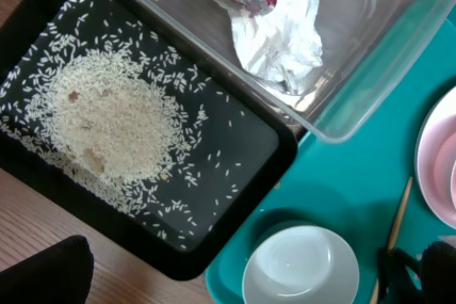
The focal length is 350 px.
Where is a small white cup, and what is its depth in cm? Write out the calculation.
Location: (302, 272)
Edge pixels: (244, 274), (358, 274)
Apparent size = 358 - 244 = 114 px
True size ≈ 11.8 cm
Distance from the camera = focal length × true size / apparent size = 350 × 11.8 / 114 = 36.2 cm
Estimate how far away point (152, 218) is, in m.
0.361
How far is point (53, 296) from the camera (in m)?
0.079
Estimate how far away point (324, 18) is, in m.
0.354
